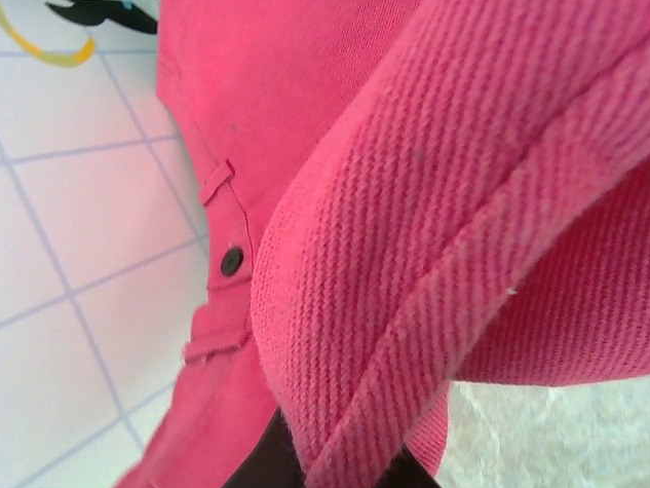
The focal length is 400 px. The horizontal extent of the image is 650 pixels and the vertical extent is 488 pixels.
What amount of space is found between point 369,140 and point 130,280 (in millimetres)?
265

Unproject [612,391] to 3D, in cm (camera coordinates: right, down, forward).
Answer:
(13.0, 6.7, 17.9)

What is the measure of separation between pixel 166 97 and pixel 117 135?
53 mm

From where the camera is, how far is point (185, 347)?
0.909 feet

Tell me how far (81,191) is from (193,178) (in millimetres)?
84

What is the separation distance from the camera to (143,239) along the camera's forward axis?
293 mm

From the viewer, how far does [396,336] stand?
6.0cm

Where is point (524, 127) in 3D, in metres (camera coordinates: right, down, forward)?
(0.027, -0.016, 0.055)

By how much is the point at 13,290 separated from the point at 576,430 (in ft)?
1.047

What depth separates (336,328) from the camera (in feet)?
0.202

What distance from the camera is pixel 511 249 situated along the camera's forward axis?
58 mm

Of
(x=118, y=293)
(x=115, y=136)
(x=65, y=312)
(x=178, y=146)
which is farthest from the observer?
(x=178, y=146)

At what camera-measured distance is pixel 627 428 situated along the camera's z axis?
181 millimetres

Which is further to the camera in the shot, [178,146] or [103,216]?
[178,146]

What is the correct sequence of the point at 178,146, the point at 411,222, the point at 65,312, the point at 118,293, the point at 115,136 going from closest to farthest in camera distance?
the point at 411,222 → the point at 65,312 → the point at 118,293 → the point at 115,136 → the point at 178,146

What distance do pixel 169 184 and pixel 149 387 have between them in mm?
152

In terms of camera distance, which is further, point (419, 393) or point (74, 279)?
point (74, 279)

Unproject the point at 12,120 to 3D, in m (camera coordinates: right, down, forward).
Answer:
(-0.204, -0.081, 0.260)

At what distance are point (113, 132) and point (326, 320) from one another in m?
0.302

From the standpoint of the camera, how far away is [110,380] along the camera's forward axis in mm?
255

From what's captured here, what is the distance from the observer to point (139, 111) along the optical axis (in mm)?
318

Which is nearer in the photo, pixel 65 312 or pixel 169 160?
pixel 65 312

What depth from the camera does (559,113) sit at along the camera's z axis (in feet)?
0.177
